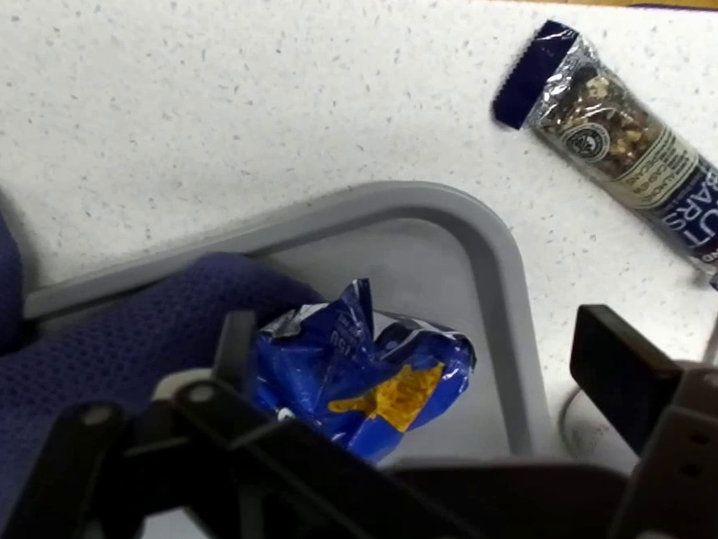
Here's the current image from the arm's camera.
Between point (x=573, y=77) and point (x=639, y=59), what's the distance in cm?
About 3.6 cm
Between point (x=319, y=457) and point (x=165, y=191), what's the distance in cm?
About 20.7 cm
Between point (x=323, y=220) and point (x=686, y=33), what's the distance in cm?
About 17.7 cm
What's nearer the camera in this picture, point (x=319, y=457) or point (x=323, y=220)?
Point (x=319, y=457)
